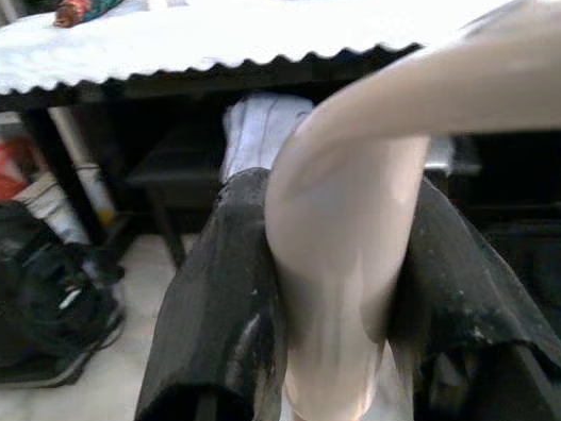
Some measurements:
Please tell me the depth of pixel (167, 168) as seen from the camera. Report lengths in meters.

0.869 m

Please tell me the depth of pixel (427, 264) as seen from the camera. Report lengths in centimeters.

6.4 cm

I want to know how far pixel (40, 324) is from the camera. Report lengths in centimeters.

90.6 cm

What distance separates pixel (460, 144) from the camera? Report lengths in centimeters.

74.6 cm

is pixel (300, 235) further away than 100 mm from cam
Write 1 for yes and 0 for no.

0

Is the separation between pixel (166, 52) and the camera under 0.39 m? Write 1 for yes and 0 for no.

0

